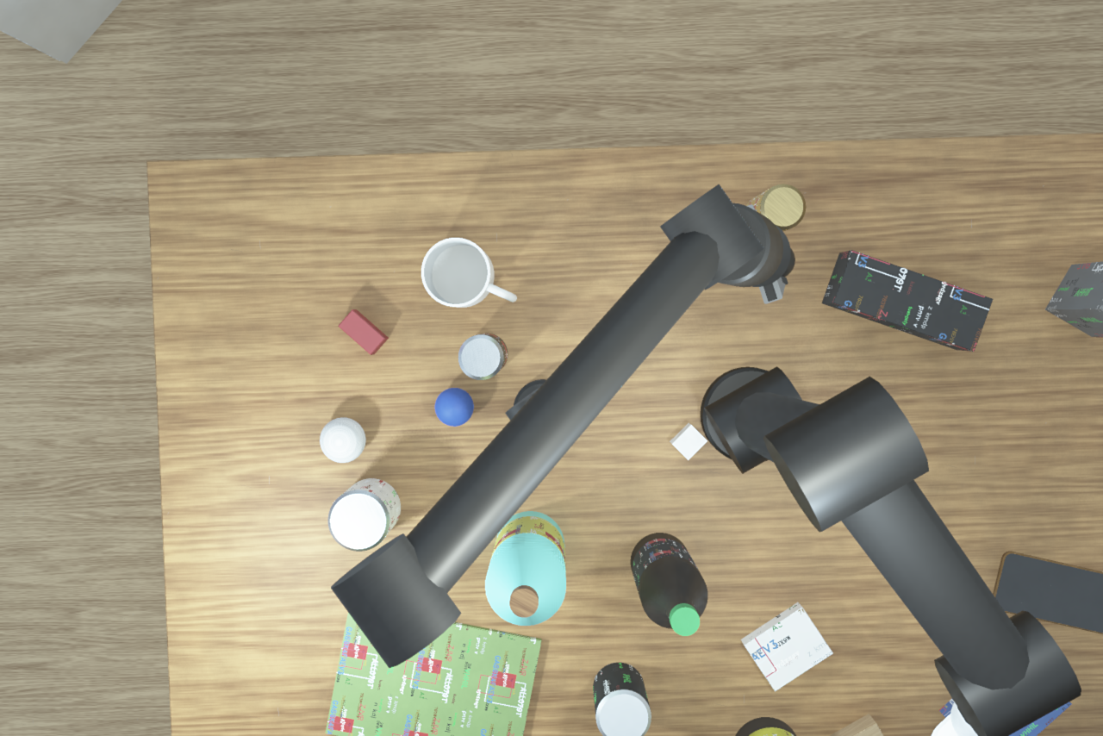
Input: Where along the depth axis is the block at (688, 441), counting from the camera (metres)? Digits only.
Output: 1.50
Input: Now determine: point (833, 458) or the mug at (459, 274), which is farther from the camera?
Output: mug at (459, 274)
Input: In this picture, how far from the camera is the bottle at (669, 583) (metres)? Digits only.
Output: 1.32
Input: Of the can at (781, 205) and point (900, 573), which one is farther from the camera?
Output: can at (781, 205)
Input: I'm wondering how far the mug at (459, 274) is from the can at (781, 205). (Unit: metres) Digits only.
Output: 0.41
Input: In this picture, how far from the camera is point (987, 252) (metres)? Digits only.
Output: 1.52
Input: Judge whether point (596, 618) lies more than 0.7 m away from the camera.
Output: Yes
